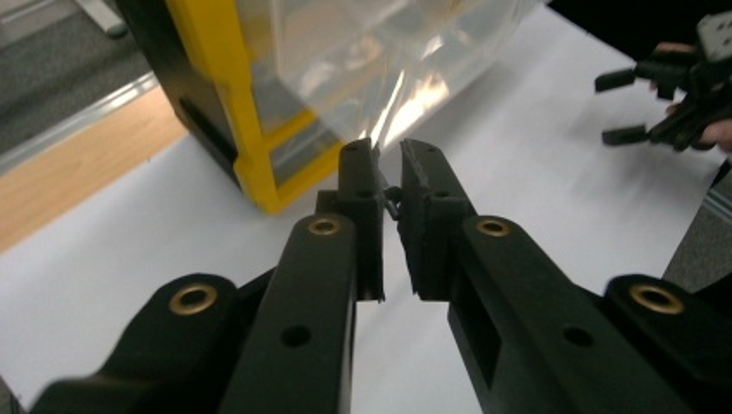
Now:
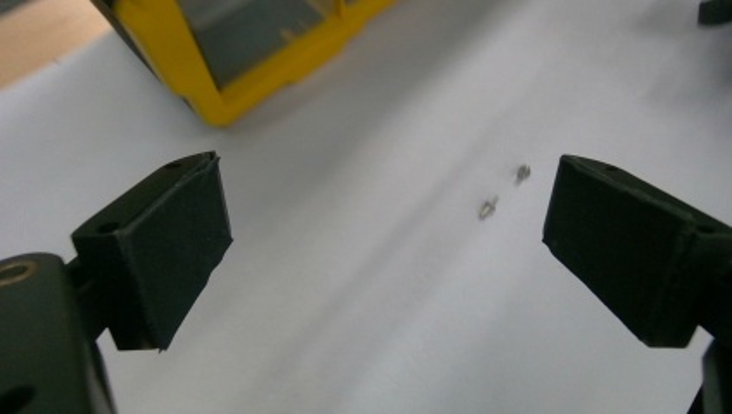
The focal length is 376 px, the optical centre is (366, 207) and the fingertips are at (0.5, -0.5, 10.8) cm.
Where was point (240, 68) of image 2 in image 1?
[291, 171]
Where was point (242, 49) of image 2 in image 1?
[293, 158]
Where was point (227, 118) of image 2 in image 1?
[278, 208]
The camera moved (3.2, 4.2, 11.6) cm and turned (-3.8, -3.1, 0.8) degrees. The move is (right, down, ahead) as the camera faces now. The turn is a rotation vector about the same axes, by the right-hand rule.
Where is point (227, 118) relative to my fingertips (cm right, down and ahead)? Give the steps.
In image 1: (278, 208)
Lens distortion: small
Corrected for the turn = (278, 208) rotated by (3.8, 3.1, -0.8) degrees = (299, 184)
Parallax in x = 299 - 227 = 72 px
Pixels from centre = 299 - 366 = -67 px
Depth = (focal length · move right - pixels from centre · move ahead) / parallax = (376 · 3.2 - (-67) · 11.6) / 72 = (1203.2 - (-777.2)) / 72 = 1980.4 / 72 = 27.5 cm
Right of the camera = (x - centre x) · depth / focal length = (227 - 366) · 27.5 / 376 = -10.2 cm
Down from the camera = (y - centre y) · depth / focal length = (118 - 207) · 27.5 / 376 = -6.5 cm
Offset = (right, down, depth) - fingertips = (-10.2, -6.5, 27.5) - (0.5, -0.5, 10.8) = (-10.7, -6.0, 16.7) cm
Would the fingertips close on that exact spot? no
